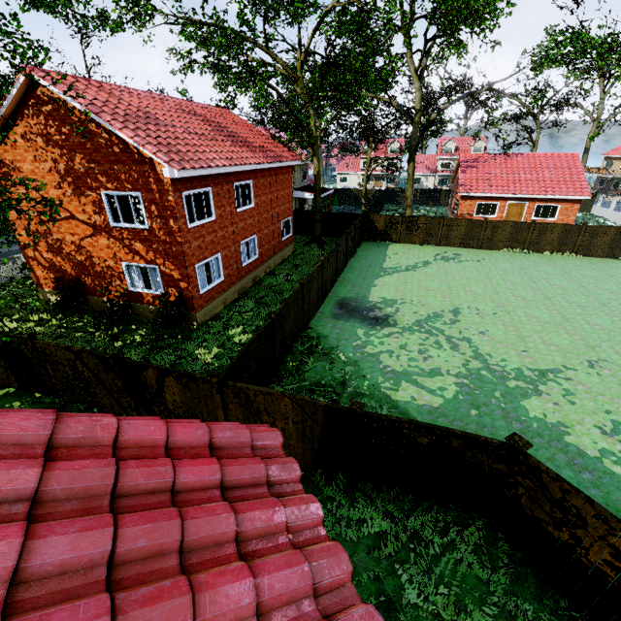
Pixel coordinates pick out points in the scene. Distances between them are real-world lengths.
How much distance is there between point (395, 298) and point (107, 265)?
14.5 metres

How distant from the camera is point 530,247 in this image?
81.1ft

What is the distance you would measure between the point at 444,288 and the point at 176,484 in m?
18.3

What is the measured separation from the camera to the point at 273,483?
355cm

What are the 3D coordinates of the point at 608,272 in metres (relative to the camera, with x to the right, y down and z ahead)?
(20.04, -2.57, 20.86)

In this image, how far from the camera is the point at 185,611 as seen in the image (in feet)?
6.71

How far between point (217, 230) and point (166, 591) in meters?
14.4

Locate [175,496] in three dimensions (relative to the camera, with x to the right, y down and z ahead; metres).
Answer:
(-1.25, 1.72, 2.87)

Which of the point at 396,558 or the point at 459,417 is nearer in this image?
the point at 396,558

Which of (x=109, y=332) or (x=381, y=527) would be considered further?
(x=109, y=332)

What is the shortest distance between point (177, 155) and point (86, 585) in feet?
41.7

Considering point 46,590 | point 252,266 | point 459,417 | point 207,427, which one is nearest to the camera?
point 46,590

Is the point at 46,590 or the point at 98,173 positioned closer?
the point at 46,590

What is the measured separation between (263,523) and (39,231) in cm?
1818

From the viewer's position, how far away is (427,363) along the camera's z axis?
12000mm

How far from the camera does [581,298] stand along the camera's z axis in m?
17.2

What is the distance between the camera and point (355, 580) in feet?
19.4

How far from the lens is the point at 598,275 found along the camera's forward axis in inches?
803

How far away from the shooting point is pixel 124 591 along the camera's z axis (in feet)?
6.72

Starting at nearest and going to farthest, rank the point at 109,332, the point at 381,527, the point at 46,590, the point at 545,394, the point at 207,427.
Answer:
1. the point at 46,590
2. the point at 207,427
3. the point at 381,527
4. the point at 545,394
5. the point at 109,332

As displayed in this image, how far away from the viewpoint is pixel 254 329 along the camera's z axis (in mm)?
14227

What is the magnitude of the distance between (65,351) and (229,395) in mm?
5297

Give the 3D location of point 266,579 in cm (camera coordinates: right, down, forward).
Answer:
(-35, 215, 248)
